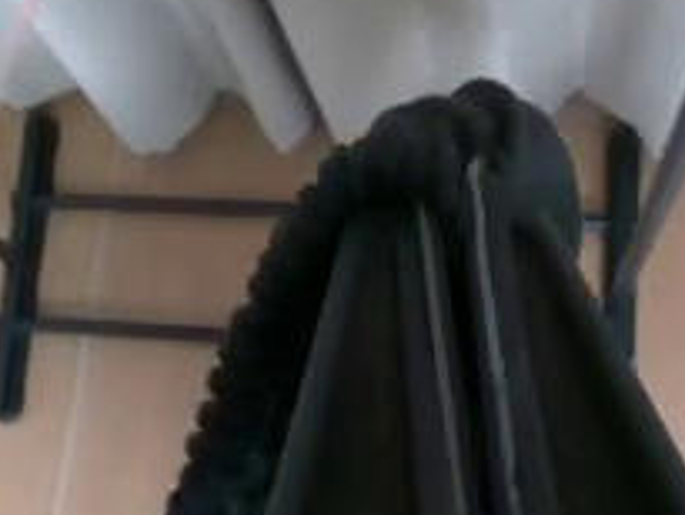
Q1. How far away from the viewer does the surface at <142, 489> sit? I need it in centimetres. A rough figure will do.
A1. 134 centimetres.

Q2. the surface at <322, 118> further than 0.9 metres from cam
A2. Yes.

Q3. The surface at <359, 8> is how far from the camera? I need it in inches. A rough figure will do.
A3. 42 inches.

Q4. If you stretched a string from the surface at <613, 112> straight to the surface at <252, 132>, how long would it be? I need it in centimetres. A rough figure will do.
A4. 46 centimetres.

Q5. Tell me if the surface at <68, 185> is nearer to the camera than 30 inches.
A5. No.

